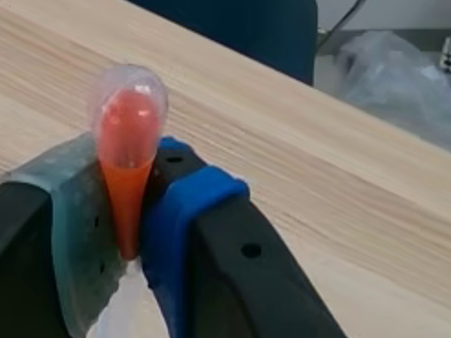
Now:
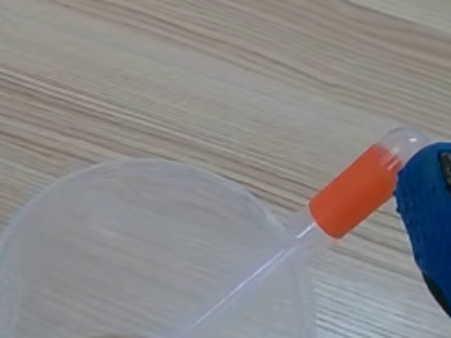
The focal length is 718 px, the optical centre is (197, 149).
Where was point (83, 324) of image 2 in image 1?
out of view
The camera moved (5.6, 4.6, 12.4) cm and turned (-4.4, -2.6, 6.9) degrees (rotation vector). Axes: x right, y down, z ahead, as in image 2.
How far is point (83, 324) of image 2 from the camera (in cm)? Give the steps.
In image 1: out of view, so can't triangulate
Depth by eye ≈ 25.6 cm
